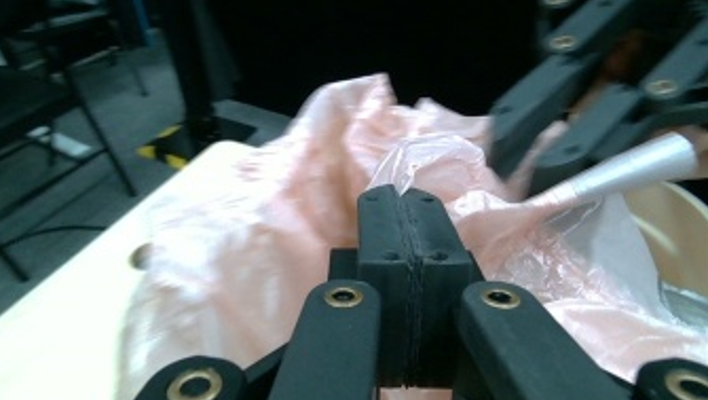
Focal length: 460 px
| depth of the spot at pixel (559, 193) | 0.125 metres |
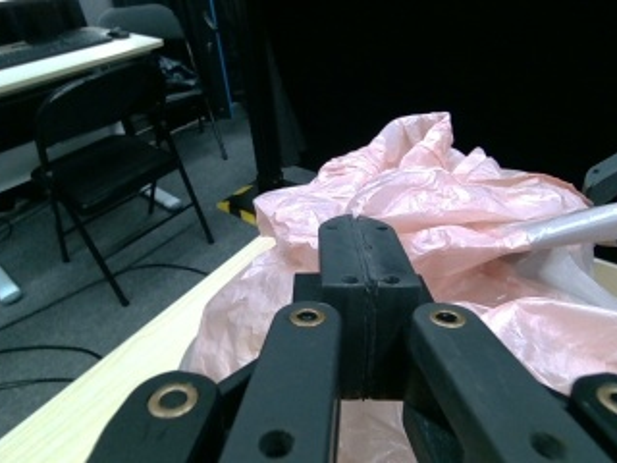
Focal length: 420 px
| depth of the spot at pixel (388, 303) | 0.084 metres |
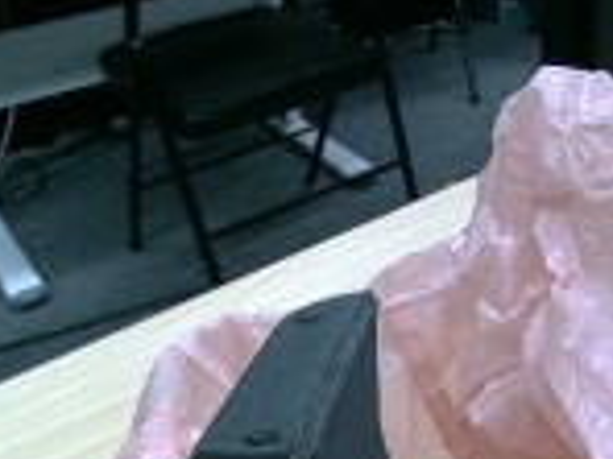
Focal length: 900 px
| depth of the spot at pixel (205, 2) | 2.055 metres |
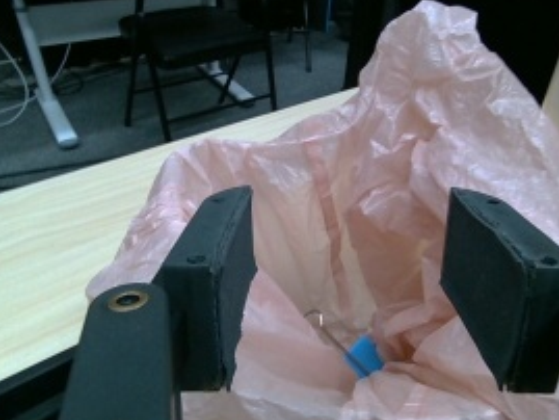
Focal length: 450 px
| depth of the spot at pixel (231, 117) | 1.890 metres |
